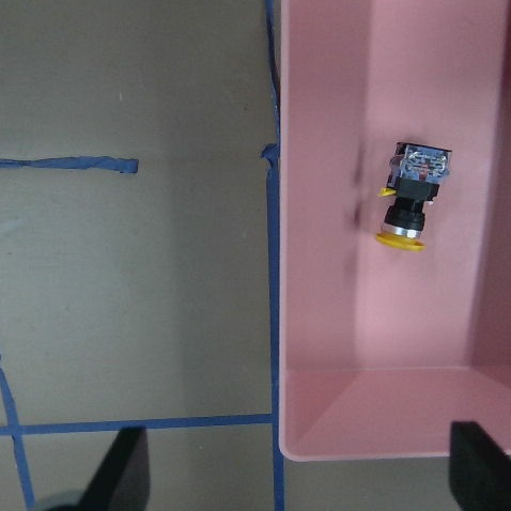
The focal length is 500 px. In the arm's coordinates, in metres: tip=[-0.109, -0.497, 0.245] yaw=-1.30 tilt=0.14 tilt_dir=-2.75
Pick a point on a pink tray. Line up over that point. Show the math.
Pink tray: at (471, 328)
Going straight down, the gripper lands at: (268, 249)
Gap right in the image ≈ 0.172 m
Gap up in the image ≈ -0.074 m
Image right, in the arm's axes = (cos(yaw), sin(yaw)) = (cos(-1.30), sin(-1.30)) = (0.267, -0.964)
Image up, in the arm's axes = (-sin(yaw), cos(yaw)) = (0.964, 0.267)
Move = gap right * image right + gap up * image up = 0.172 * (0.267, -0.964) + (-0.074) * (0.964, 0.267) = (-0.025, -0.186) m
Goal = tip + move = (-0.109, -0.497) + (-0.025, -0.186) = (-0.134, -0.683) m
Length of the move = sqrt((-0.025)^2 + (-0.186)^2) = 0.188 m
Lined up to begin with (within 0.02 m)? 0.188 >= 0.02, so no
